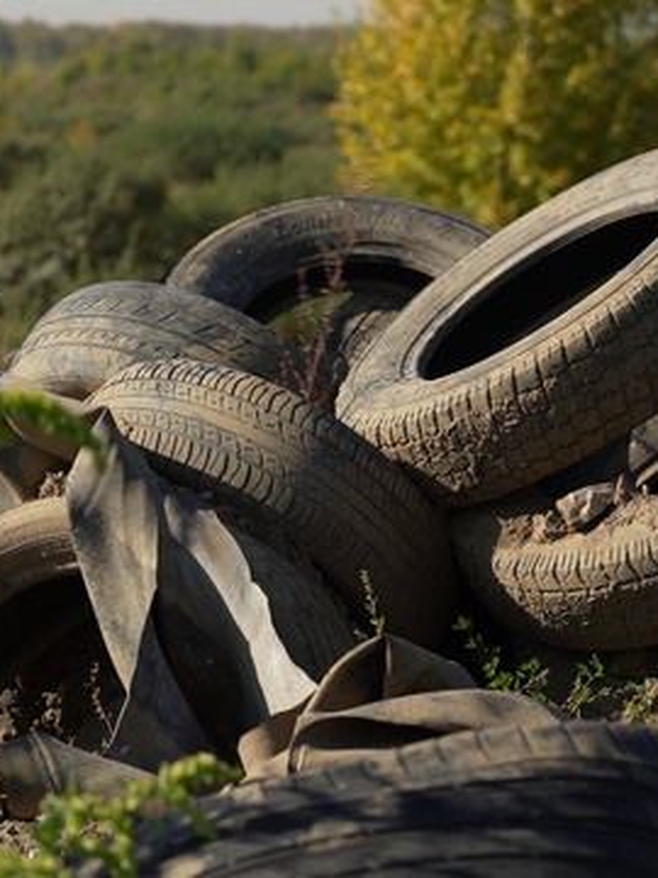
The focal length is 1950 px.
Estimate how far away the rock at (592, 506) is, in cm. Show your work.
Opposite edges: (560, 519), (621, 488)
Real size ≈ 21.0 cm
Apparent size = √((621 - 560)² + (519 - 488)²) = 68 px
Distance from the camera = focal length · real size / apparent size = 1950 · 21.0 / 68 = 602.2 cm
